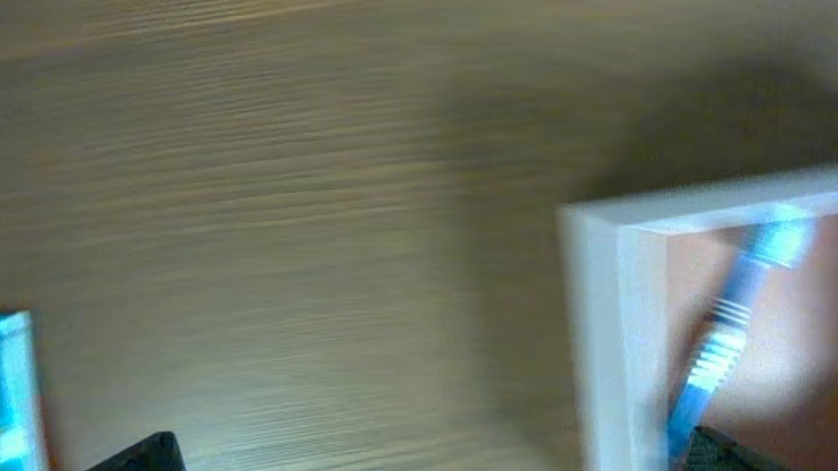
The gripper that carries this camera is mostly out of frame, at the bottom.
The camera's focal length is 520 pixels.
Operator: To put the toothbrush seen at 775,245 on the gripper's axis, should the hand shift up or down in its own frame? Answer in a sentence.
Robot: It's down.
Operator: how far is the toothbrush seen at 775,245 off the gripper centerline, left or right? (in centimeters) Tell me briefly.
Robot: About 18.3 centimetres right.
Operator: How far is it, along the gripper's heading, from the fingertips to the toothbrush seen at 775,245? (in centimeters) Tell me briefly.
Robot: 18.4 centimetres.
